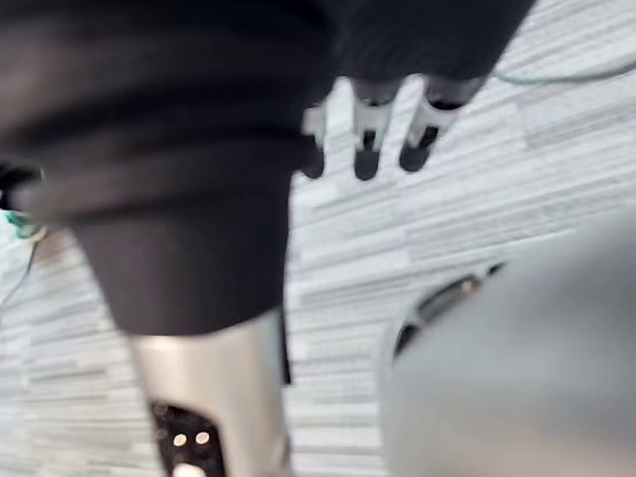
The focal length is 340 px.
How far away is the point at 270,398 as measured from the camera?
0.184ft

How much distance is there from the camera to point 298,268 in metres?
0.715

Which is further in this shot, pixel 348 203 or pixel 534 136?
pixel 348 203

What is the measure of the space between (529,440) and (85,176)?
0.182 meters

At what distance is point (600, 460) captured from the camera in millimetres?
127

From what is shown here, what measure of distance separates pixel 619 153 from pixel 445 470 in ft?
1.763

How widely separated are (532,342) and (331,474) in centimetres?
61.8

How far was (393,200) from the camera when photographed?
63.8cm

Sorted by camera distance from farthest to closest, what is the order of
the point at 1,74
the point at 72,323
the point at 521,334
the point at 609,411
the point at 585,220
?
the point at 72,323 → the point at 585,220 → the point at 521,334 → the point at 609,411 → the point at 1,74

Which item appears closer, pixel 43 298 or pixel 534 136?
pixel 534 136

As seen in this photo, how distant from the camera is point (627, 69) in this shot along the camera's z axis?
1.650ft

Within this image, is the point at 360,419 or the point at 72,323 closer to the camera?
the point at 360,419

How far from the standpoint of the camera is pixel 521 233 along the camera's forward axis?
53.6 cm

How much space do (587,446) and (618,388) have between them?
2.5 centimetres

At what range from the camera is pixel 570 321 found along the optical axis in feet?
0.497

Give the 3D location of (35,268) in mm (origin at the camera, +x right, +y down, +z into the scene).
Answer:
(-1032, 110, 1228)

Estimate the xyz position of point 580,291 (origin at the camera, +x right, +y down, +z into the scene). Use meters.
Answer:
(0.120, 0.024, 0.158)

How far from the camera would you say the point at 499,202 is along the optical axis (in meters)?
0.556

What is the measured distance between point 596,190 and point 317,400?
1.894ft

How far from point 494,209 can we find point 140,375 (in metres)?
0.596

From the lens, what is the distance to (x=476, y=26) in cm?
6.5

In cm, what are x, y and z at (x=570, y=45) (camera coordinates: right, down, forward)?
(38.3, -29.2, 54.0)

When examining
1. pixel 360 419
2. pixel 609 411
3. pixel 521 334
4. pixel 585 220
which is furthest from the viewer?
pixel 360 419
